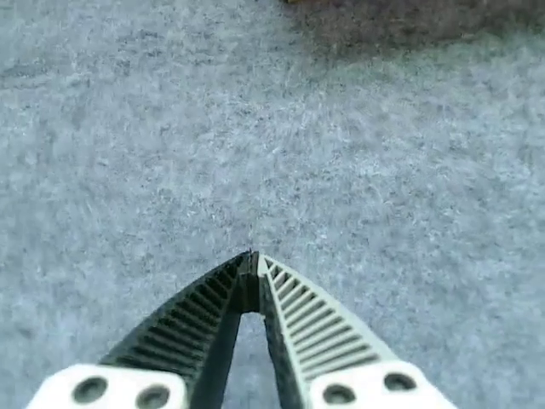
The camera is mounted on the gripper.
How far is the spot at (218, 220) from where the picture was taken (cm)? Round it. 15 cm
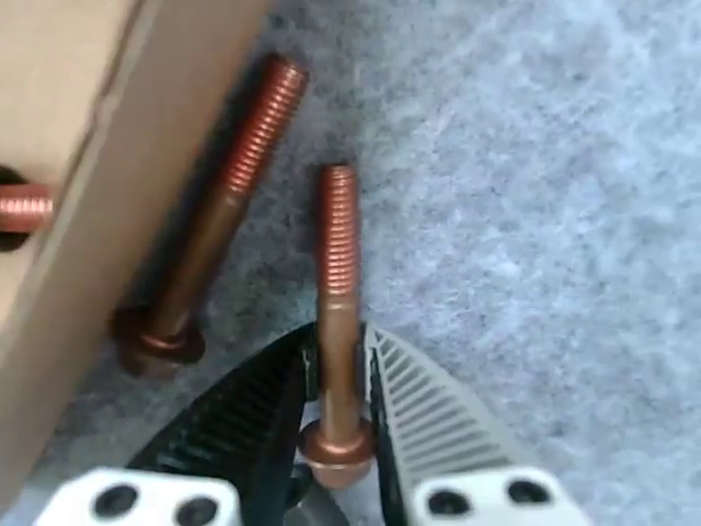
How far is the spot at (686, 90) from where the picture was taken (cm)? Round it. 9 cm
